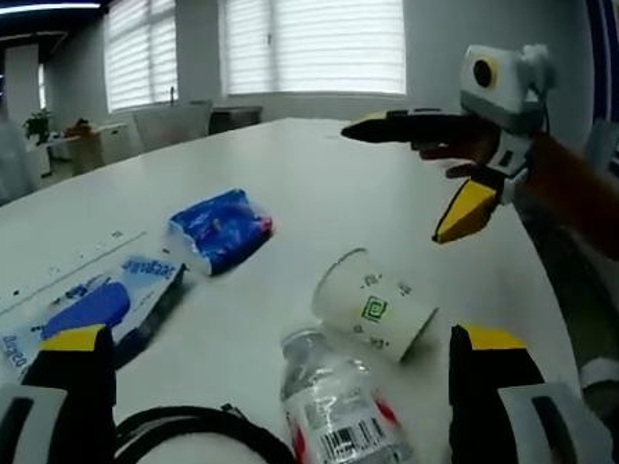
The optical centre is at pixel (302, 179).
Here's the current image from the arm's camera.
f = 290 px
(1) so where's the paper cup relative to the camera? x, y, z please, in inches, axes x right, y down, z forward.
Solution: (2.3, 3.0, 7.1)
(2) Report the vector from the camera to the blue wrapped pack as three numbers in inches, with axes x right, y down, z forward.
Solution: (-3.5, 1.5, 13.2)
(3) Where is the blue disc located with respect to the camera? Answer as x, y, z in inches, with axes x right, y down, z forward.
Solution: (-7.7, 4.3, 8.6)
